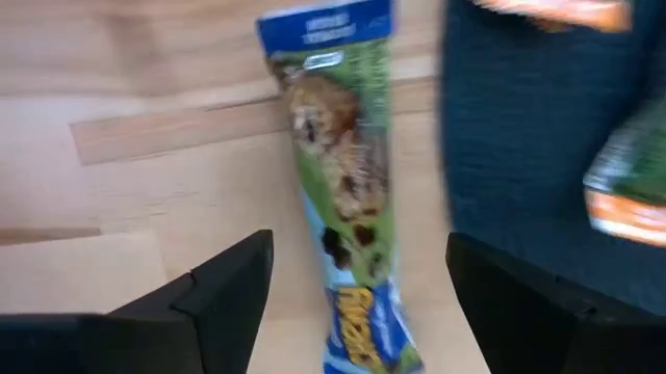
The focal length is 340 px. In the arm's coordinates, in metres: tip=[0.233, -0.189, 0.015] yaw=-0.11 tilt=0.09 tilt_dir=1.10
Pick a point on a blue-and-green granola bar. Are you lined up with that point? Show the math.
Blue-and-green granola bar: at (341, 197)
Where the gripper would land: (363, 235)
Offset right in the image ≈ -0.008 m
Offset up in the image ≈ 0.014 m
Image right, in the arm's axes = (cos(yaw), sin(yaw)) = (cos(-0.11), sin(-0.11)) = (0.994, -0.110)
Image up, in the arm's axes = (-sin(yaw), cos(yaw)) = (0.110, 0.994)
Move = offset right × image right + offset up × image up = -0.008 × (0.994, -0.110) + 0.014 × (0.110, 0.994) = (-0.006, 0.015) m
New position = tip + move = (0.233, -0.189) + (-0.006, 0.015) = (0.227, -0.174) m
Length of the move = √((-0.006)² + 0.015²) = 0.016 m
Lined up (within 0.02 m)? 0.016 < 0.02, so yes
